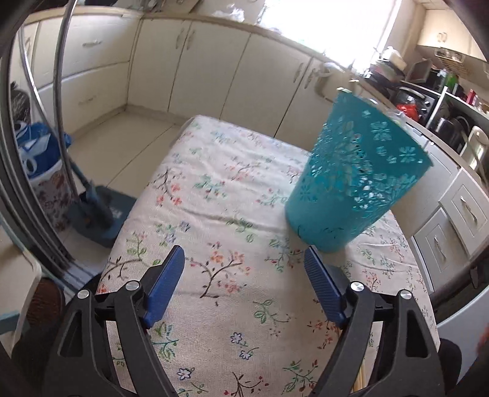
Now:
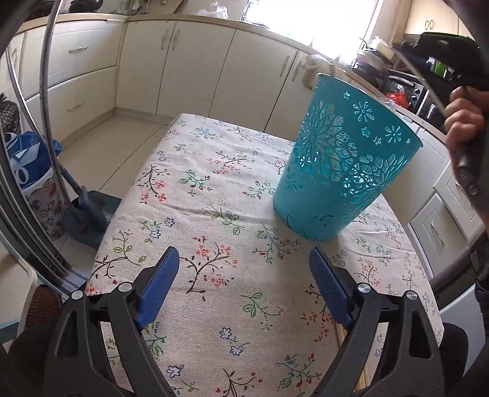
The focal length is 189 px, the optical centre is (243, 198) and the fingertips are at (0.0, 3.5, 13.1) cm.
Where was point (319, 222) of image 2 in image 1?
[330, 234]
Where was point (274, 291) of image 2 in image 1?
[284, 299]
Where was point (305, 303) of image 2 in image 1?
[312, 311]
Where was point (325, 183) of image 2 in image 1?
[339, 197]
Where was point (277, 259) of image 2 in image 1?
[288, 268]
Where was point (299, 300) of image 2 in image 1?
[307, 308]
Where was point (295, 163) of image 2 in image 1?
[311, 175]
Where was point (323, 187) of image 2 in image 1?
[336, 201]
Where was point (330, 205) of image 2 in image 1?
[341, 219]
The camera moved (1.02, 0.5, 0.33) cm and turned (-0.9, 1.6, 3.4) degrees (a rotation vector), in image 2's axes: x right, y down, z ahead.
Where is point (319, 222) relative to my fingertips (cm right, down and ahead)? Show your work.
Same point in image 1: (330, 234)
Lens distortion: small
Without the rotation = (330, 234) rotated by (0.9, -1.6, -3.4) degrees = (325, 226)
Parallax in x = 325 - 319 = 6 px, too small to triangulate
Depth ≈ 18.5 cm
Right of the camera ≈ 8.0 cm
Down from the camera ≈ 2.5 cm
From the fingertips = (right, down, depth) - fingertips = (8.0, 2.5, 18.5) - (0.0, 3.5, 13.1) = (8.0, -1.0, 5.4) cm
Would the fingertips close on that exact spot? no
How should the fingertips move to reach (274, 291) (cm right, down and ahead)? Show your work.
Same point in image 1: (284, 299)
Lens distortion: too large to triangulate
Depth ≈ 14.5 cm
Right of the camera ≈ 2.7 cm
Down from the camera ≈ 7.9 cm
From the fingertips = (right, down, depth) - fingertips = (2.7, 7.9, 14.5) - (0.0, 3.5, 13.1) = (2.7, 4.4, 1.4) cm
Would the fingertips close on that exact spot? no
